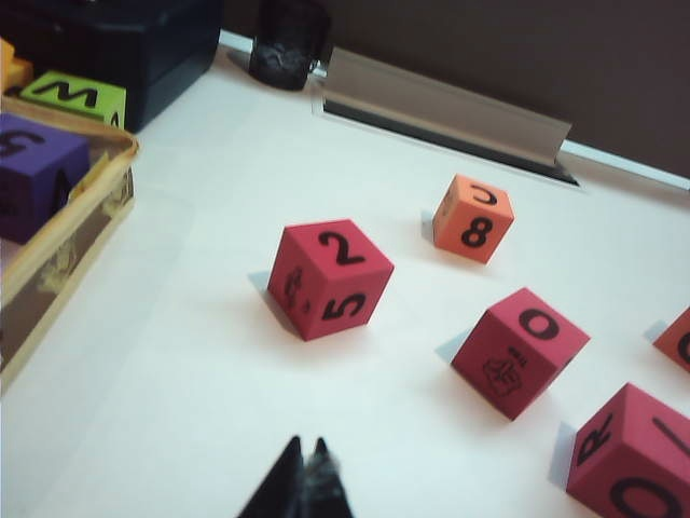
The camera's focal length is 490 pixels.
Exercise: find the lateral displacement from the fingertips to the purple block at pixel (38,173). Left 158 millimetres
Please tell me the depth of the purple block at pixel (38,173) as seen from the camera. 257 millimetres
